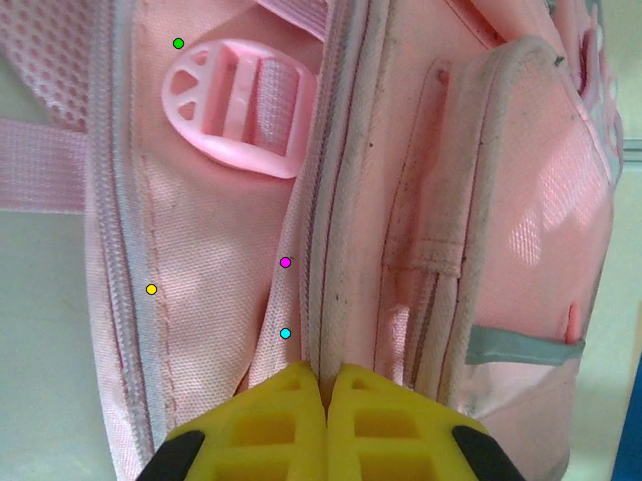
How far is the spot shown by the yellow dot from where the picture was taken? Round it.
It's about 0.11m away.
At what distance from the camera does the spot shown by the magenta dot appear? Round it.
It's roughly 0.10m from the lens.
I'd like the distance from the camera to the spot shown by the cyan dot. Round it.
It's about 0.10m away.
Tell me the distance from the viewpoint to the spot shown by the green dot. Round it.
About 0.11m from the camera.
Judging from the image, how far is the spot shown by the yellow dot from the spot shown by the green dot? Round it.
It comes to 0.07m.
